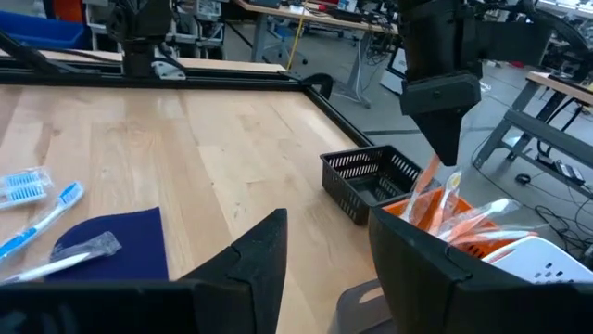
In this image, is the orange bin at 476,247 less than 20 cm from the tips of the fingers? Write 1 for yes and 0 for no. Answer: 0
how far do the fingers have to go forward to get to the black basket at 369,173
[cm] Answer: 37.3 cm from the fingertips.
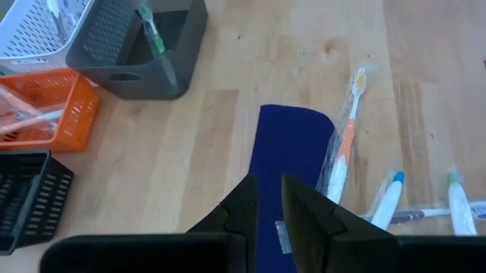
In this image, is the white toothbrush at 342,161 less than 9 cm from the tips of the fingers? Write 1 for yes and 0 for no. Answer: 0
how far do the fingers have to go forward to get to the orange bin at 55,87
[cm] Answer: 26.7 cm from the fingertips.
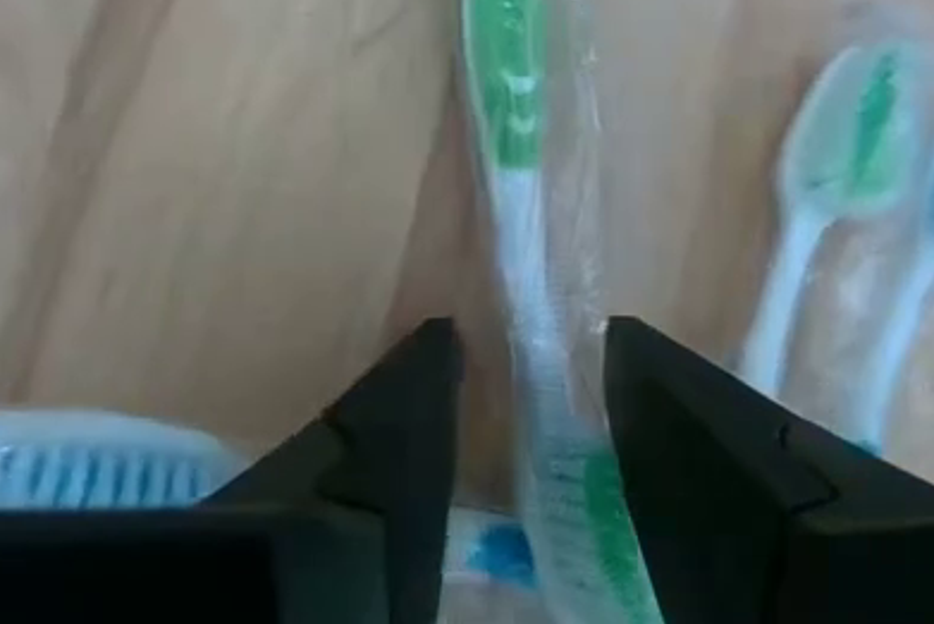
In this image, is the handle at 763,333 less than 10 cm from the tips of the fingers? Write 1 for yes and 0 for no. Answer: 1
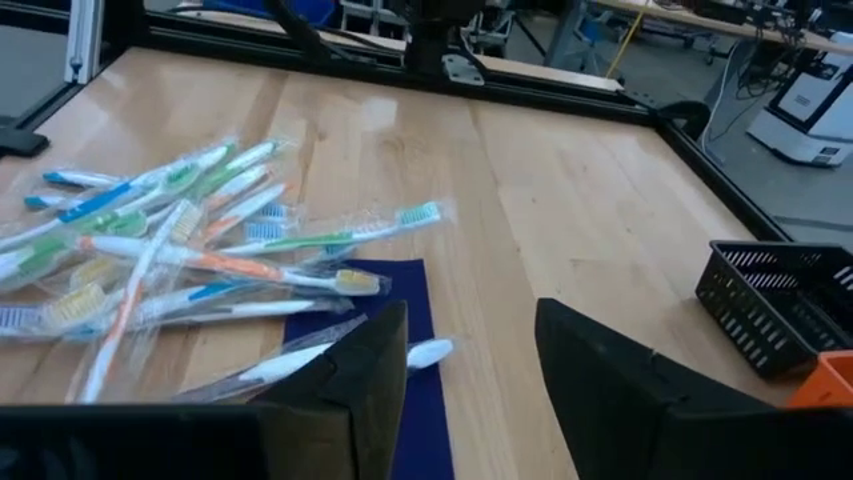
In this image, is the toothbrush at 416,218 less than 40 cm from the tips of the fingers? Write 1 for yes and 0 for no. Answer: 1
